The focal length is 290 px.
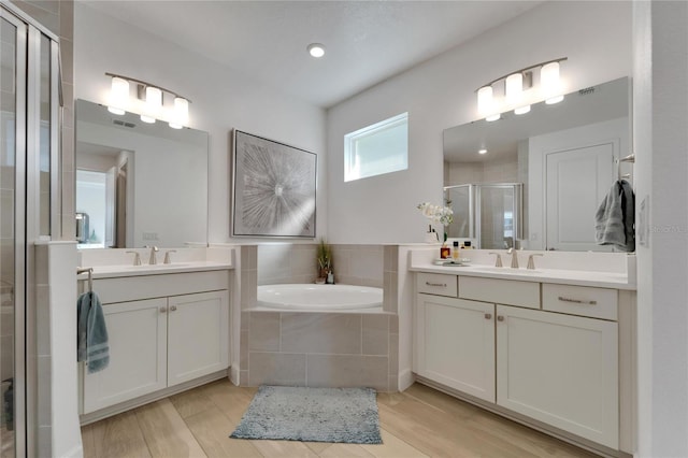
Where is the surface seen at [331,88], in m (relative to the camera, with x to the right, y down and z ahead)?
(-0.13, -1.51, 3.17)

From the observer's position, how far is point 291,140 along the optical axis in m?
3.29

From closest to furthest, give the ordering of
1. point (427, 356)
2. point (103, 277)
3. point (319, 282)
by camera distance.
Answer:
point (103, 277), point (427, 356), point (319, 282)

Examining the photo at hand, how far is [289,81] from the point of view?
3018 mm

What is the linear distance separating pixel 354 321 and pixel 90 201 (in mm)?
2023

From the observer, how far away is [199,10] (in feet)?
6.93

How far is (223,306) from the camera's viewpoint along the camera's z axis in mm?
2195

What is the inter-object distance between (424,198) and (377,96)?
1.26 metres

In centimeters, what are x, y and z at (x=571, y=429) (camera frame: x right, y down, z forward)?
(112, 98, 144)

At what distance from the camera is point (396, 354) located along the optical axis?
2.03 metres

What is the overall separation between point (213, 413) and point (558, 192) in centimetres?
264

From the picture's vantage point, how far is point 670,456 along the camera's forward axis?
1.83 ft

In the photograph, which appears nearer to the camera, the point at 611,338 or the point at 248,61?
the point at 611,338

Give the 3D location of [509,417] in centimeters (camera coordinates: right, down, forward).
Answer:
(96, 110, 171)

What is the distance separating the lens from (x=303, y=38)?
2389 millimetres

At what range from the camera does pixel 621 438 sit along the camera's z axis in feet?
4.31

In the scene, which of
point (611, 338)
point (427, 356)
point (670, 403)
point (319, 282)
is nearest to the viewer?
point (670, 403)

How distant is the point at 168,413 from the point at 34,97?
5.84 ft

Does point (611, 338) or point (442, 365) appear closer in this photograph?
point (611, 338)

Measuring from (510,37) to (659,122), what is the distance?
2.15 meters

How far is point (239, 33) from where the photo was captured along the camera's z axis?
7.72 feet

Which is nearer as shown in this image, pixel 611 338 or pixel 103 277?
pixel 611 338

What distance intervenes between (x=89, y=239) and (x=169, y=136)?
3.22 ft
